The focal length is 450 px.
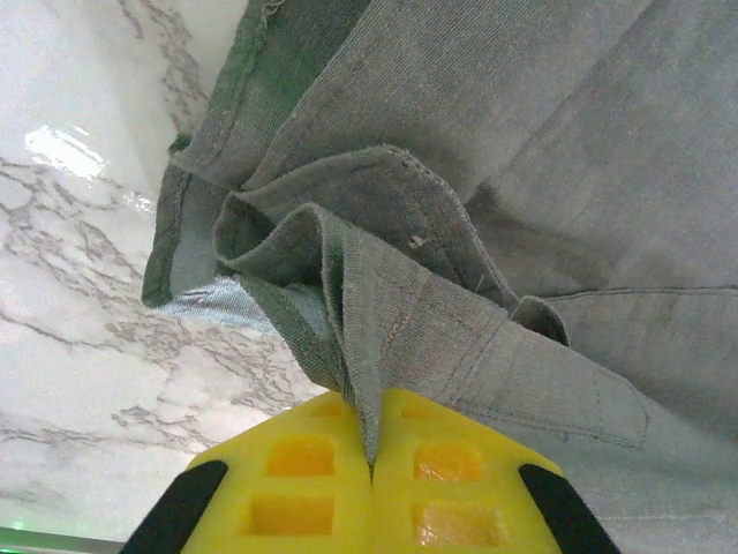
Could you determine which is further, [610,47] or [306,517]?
[610,47]

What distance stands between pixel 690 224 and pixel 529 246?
2.39 inches

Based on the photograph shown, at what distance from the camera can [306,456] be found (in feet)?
0.237

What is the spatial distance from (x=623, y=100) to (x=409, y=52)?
0.070m

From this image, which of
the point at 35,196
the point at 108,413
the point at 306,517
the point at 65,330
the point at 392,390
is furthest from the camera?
the point at 108,413

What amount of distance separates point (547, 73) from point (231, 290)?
102 mm

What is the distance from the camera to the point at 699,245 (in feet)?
0.535

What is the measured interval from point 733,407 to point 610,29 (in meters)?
0.180

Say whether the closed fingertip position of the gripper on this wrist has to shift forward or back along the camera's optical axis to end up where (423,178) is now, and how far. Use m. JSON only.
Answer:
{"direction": "forward", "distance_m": 0.019}

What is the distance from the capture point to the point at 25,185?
11.1 centimetres

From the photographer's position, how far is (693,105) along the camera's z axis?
0.135 meters

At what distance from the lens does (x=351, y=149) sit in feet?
0.374

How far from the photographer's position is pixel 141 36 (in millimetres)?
99

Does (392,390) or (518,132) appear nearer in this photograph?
(392,390)

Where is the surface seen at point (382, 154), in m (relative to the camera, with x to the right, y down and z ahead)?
(0.004, -0.029, 0.109)

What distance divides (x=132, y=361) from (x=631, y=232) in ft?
0.574

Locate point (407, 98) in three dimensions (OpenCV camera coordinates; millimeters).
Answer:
(10, -43, 109)

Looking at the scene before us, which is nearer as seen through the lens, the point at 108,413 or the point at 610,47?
the point at 610,47

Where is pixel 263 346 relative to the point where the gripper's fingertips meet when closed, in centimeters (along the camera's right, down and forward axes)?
(-3.7, -0.4, 6.3)

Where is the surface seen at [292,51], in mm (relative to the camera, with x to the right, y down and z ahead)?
(-18, -53, 106)

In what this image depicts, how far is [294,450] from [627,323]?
0.154 meters

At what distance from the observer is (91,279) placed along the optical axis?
129 mm

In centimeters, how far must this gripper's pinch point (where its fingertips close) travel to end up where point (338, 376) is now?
1.8

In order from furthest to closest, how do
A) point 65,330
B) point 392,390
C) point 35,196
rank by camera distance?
point 65,330 → point 35,196 → point 392,390

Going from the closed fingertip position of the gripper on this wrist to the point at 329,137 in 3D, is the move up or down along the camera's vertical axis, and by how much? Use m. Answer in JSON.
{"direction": "up", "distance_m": 0.063}

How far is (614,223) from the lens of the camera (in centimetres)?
15.1

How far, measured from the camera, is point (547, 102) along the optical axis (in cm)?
12.3
